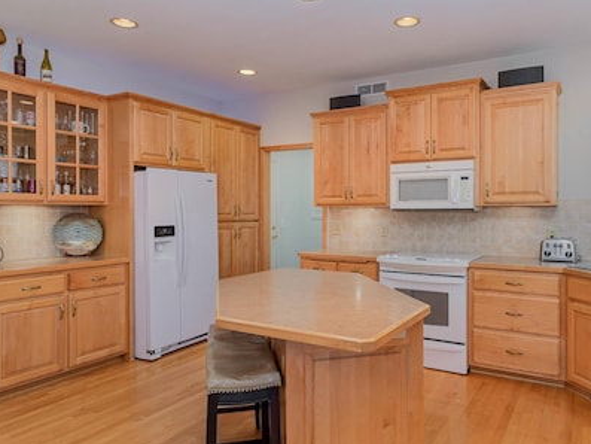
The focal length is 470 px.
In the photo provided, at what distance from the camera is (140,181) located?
4130 mm

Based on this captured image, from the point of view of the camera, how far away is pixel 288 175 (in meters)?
5.86

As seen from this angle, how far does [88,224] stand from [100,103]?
1.05 metres

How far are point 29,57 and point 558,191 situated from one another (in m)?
4.42

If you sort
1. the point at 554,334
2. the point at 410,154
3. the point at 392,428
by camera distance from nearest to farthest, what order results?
the point at 392,428 → the point at 554,334 → the point at 410,154

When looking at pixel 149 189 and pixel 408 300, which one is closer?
pixel 408 300

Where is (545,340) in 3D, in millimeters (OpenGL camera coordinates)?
(1820, -860, -3294)

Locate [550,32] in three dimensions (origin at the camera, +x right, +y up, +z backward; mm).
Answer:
(1904, 1417, -3377)

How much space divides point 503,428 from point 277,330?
1888 mm

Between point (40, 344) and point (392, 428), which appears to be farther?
point (40, 344)

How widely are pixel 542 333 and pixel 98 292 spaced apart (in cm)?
346

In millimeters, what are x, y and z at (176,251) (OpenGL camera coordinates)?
(-1065, -263, -4349)

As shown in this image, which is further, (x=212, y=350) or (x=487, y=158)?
(x=487, y=158)

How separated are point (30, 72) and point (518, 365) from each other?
444cm

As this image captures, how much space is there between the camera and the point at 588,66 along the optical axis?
3.59 meters

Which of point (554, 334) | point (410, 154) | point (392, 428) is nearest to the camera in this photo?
point (392, 428)

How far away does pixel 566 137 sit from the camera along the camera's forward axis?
3693 mm

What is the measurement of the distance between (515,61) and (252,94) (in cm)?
283

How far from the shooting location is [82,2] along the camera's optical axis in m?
3.06

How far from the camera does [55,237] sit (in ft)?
13.6

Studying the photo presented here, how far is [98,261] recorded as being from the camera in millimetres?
3938

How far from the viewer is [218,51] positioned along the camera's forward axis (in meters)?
3.94

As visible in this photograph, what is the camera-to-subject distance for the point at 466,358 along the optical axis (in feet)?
11.8
